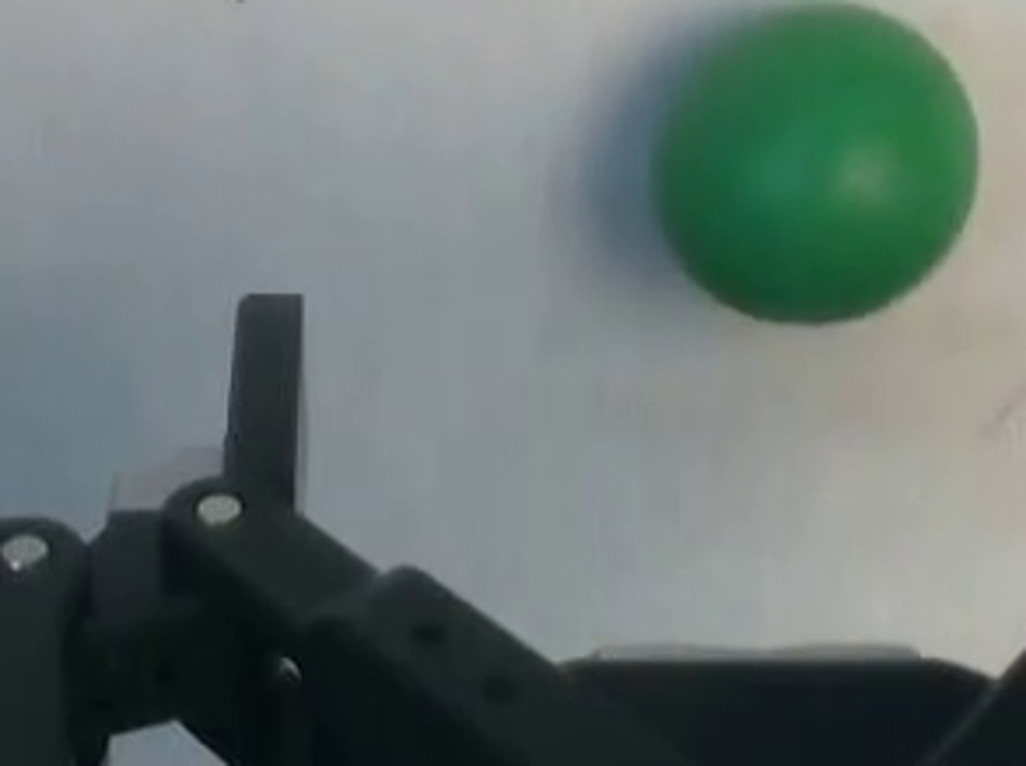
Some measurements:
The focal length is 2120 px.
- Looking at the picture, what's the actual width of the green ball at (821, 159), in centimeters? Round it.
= 4
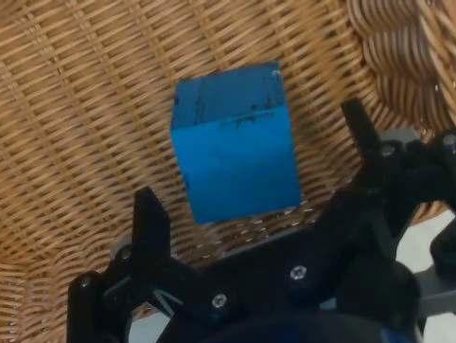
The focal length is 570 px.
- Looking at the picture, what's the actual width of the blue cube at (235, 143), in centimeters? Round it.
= 5
